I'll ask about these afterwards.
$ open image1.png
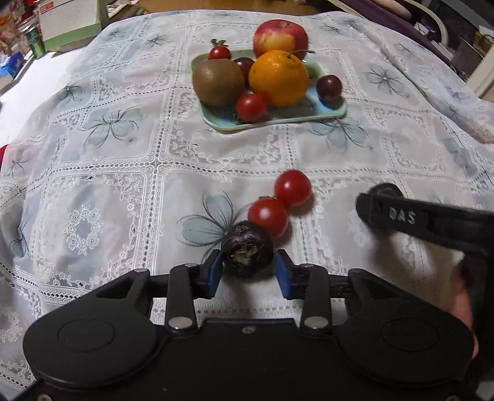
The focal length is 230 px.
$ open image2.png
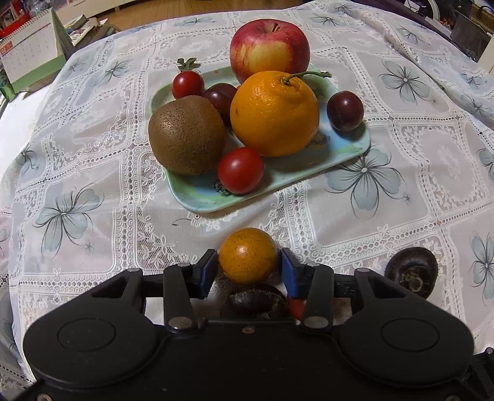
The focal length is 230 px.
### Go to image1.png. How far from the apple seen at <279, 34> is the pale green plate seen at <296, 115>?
Approximately 0.110 m

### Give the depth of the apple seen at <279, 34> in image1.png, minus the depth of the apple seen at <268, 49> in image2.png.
0.071 m

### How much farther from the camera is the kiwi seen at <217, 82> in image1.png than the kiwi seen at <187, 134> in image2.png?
0.069 m

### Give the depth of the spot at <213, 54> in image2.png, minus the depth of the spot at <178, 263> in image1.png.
0.097 m

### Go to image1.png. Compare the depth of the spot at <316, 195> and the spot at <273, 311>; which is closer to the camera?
The spot at <273, 311>

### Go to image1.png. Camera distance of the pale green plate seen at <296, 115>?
Approximately 0.262 m

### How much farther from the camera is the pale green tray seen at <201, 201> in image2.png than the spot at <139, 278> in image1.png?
0.085 m

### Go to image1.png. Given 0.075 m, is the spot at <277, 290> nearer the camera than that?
No

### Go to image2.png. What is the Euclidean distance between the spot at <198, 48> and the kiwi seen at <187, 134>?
Approximately 0.219 m

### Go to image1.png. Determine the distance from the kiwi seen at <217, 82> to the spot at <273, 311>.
Approximately 0.230 m

